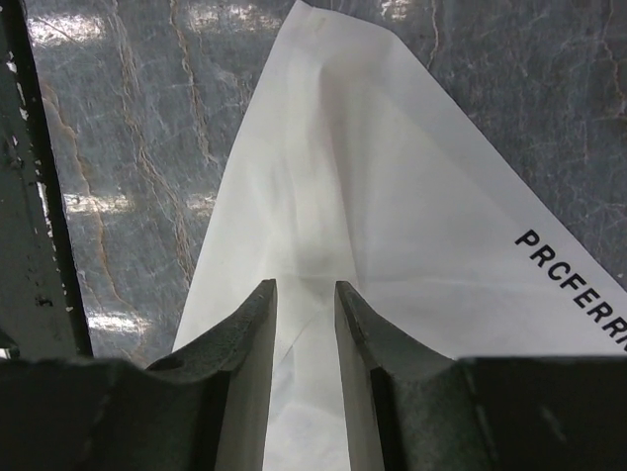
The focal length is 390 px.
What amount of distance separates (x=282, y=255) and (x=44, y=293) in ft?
0.429

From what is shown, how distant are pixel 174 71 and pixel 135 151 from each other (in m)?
0.038

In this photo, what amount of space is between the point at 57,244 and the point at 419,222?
17.0 cm

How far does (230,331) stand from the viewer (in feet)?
0.307

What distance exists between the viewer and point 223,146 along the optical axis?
154 millimetres

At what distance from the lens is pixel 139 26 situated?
0.146 meters

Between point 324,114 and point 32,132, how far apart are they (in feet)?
0.433

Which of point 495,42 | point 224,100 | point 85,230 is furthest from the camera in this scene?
point 85,230

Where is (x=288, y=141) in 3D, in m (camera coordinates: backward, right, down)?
(-0.147, -0.010, -0.035)

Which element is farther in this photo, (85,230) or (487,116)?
(85,230)

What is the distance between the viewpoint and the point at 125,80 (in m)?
0.153

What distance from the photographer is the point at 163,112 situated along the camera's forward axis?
15.4 cm

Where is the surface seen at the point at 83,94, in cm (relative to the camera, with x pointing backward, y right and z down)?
(-15.9, -9.6, -5.9)

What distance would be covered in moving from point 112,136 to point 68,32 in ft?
0.138

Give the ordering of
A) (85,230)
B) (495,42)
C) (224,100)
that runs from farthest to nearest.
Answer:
(85,230) > (224,100) > (495,42)

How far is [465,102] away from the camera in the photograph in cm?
13.3

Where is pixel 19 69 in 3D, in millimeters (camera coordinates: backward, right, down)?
(-161, -124, -70)

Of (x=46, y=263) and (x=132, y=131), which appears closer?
(x=132, y=131)

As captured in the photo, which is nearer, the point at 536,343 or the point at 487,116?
the point at 487,116

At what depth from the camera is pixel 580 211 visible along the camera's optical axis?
0.137 metres

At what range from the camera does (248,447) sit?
7.8cm

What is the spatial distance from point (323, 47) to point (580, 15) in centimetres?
8.0

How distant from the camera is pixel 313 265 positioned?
0.162 m
